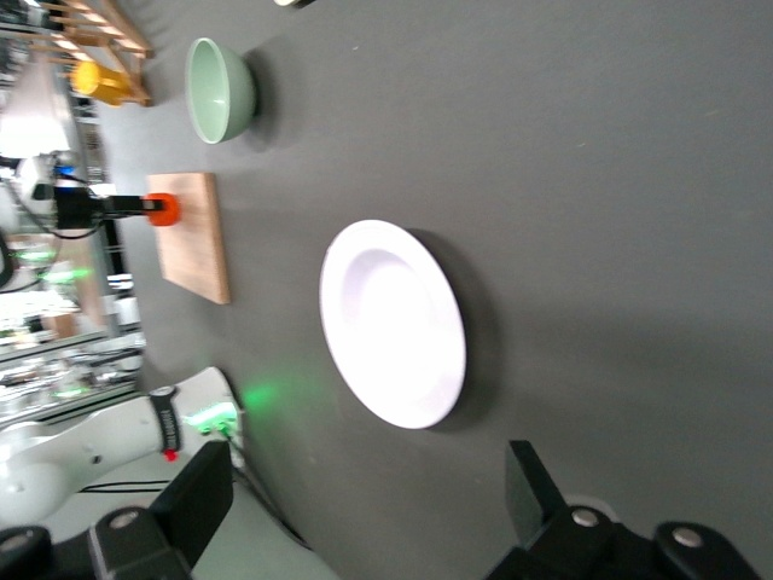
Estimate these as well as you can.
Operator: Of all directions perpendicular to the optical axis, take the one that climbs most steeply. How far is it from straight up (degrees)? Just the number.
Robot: 39
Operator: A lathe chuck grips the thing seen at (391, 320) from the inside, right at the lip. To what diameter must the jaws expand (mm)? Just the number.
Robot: 198
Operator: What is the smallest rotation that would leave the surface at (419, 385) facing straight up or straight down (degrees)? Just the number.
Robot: 23
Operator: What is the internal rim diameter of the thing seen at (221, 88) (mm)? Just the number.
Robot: 132
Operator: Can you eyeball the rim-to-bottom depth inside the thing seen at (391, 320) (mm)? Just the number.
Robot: 27
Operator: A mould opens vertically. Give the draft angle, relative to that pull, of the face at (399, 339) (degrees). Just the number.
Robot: 87
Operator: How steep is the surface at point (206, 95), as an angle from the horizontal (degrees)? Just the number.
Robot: 31
